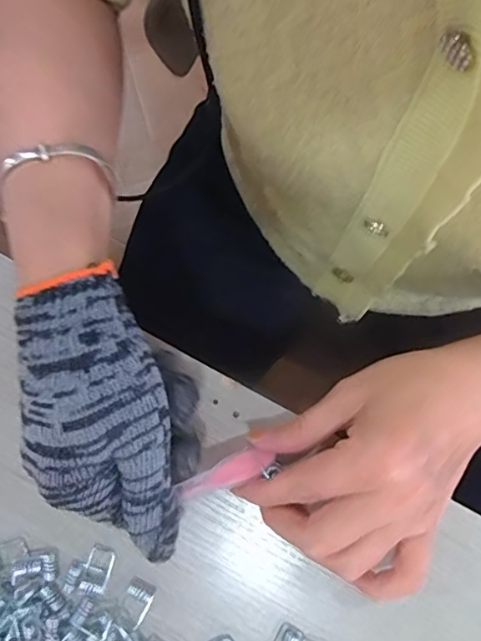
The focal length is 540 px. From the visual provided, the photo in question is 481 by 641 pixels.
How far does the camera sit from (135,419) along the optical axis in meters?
0.225

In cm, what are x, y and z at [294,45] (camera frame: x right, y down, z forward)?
(2.1, -10.8, 21.3)

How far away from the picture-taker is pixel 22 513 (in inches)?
11.52

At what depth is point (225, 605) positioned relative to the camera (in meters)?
0.284

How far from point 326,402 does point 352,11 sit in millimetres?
172

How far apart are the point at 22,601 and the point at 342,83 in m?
0.291

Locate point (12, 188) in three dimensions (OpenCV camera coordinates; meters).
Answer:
(-0.105, -0.061, 0.250)

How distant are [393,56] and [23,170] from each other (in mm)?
165

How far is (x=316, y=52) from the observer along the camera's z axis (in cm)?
21.0

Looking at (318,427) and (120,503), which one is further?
(318,427)

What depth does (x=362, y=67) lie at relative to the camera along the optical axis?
0.676 ft

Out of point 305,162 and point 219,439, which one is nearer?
point 305,162

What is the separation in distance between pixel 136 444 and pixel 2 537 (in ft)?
0.411

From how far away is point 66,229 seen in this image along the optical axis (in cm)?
23.8

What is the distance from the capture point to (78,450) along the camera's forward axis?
223 mm

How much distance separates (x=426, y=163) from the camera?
0.743ft

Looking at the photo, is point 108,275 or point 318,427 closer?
point 108,275

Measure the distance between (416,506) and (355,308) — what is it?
7.08 inches

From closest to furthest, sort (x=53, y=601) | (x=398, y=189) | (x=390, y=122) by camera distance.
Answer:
(x=390, y=122)
(x=398, y=189)
(x=53, y=601)

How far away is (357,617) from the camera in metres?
0.282

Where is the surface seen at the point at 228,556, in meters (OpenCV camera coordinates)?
(-0.007, 0.127, 0.290)

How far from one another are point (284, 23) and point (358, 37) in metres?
0.031

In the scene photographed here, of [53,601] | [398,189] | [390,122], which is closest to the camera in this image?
[390,122]
